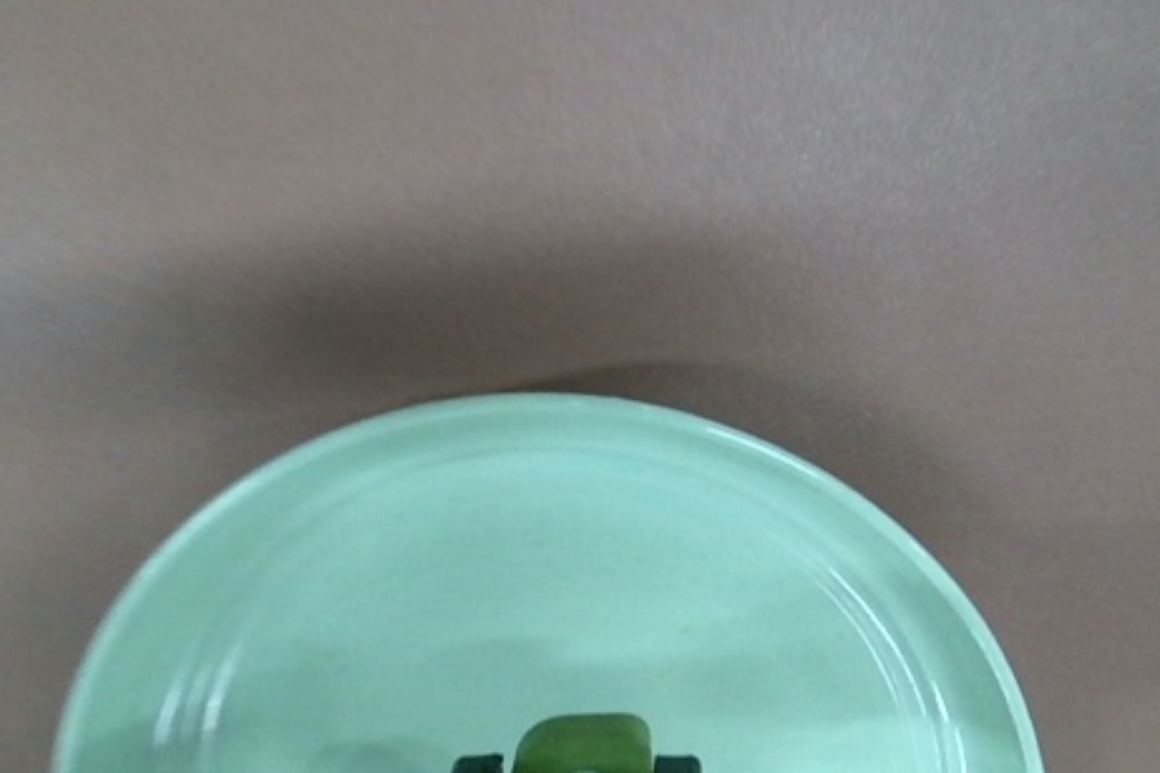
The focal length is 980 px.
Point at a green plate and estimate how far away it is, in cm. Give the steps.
Position in the image: (446, 575)
Opposite edges: (79, 674), (1010, 674)
Size in pixels = 1010 - 79 = 931 px
Physical size ≈ 17.5 cm
Depth = focal length * physical size / size in pixels = 980 * 17.5 / 931 = 18.4 cm
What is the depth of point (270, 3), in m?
0.180
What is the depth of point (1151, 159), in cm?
18.3
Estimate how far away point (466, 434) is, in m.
0.182
